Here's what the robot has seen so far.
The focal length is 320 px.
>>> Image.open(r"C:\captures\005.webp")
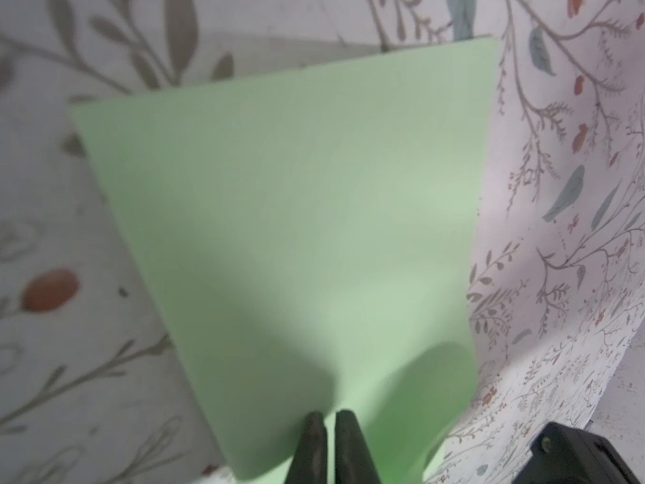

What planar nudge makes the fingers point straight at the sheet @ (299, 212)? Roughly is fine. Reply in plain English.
Centering the claw on the sheet @ (299, 212) means moving it 1 cm to the left and 6 cm up.
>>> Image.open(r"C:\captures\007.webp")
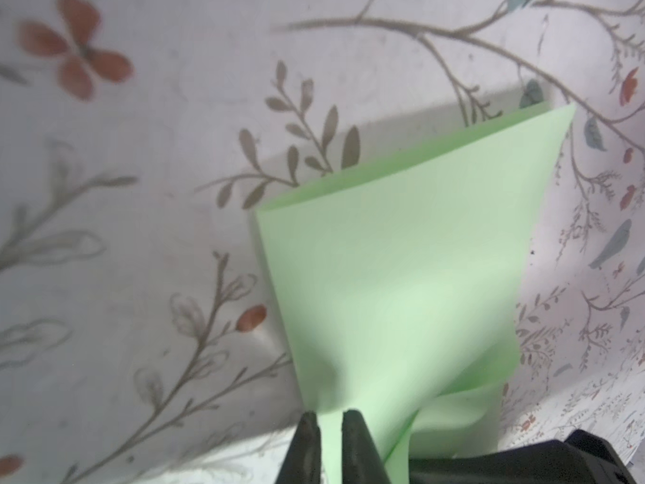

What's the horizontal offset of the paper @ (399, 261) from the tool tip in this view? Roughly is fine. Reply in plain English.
I need to move sideways to line up with the paper @ (399, 261), and the move is 2 cm to the right.
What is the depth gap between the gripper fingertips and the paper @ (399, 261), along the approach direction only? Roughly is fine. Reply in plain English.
The fingertips would draw even with the paper @ (399, 261) after a forward move of 2 cm.
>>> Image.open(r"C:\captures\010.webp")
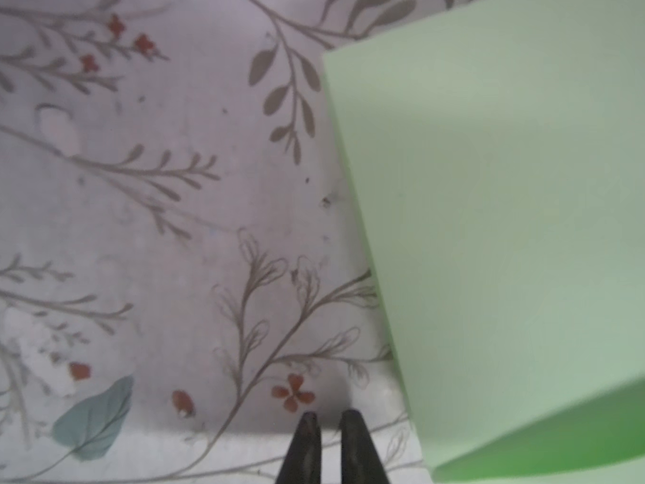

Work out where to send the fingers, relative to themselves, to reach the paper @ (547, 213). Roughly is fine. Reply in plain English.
Relative to the jaws and in their own frame, the paper @ (547, 213) is 5 cm to the right, 6 cm up and 1 cm forward.
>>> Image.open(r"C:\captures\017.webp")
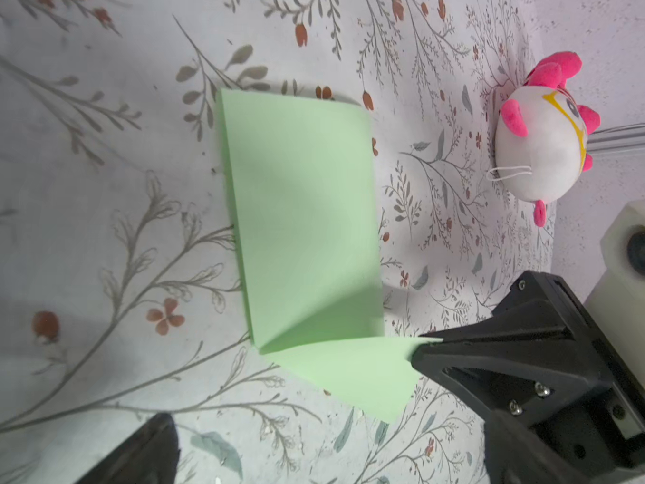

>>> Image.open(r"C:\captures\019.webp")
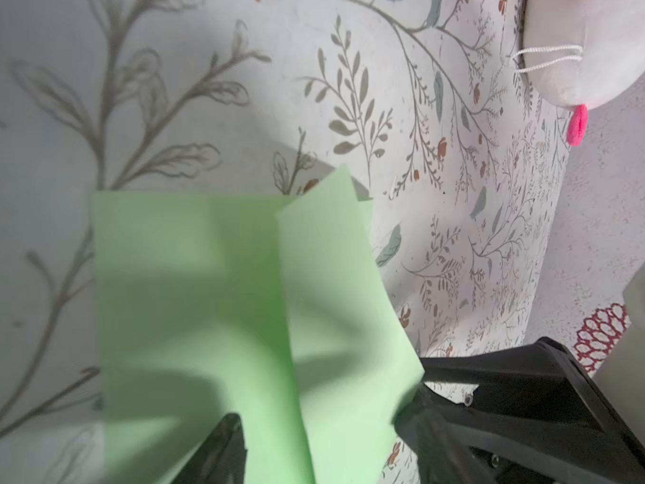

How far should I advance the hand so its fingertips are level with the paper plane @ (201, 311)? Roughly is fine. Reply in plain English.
Only counting the approach direction, the paper plane @ (201, 311) is forward of the fingertip plane by 1 cm.
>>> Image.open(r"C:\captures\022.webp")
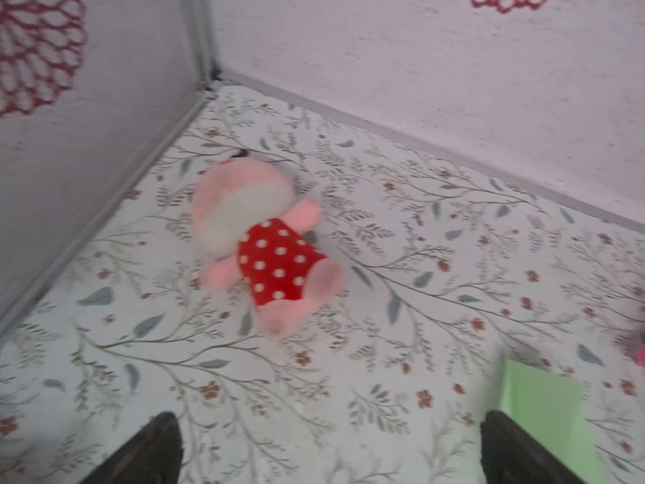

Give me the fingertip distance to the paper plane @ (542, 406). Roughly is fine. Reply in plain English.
The paper plane @ (542, 406) lies roughly 33 cm from the fingertips.
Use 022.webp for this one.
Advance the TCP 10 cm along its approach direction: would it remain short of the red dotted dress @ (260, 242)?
yes
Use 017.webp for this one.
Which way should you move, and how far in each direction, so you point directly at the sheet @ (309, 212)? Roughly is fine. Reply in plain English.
To face the sheet @ (309, 212) head-on, the hand should translate 1 cm to the left and 3 cm up.
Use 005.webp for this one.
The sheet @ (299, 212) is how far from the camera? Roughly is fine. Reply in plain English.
The sheet @ (299, 212) sits 7 cm from the camera.
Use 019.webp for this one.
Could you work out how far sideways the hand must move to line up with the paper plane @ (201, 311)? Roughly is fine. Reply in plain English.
The lateral offset of the paper plane @ (201, 311) from the gripper fingertips is 4 cm to the left.
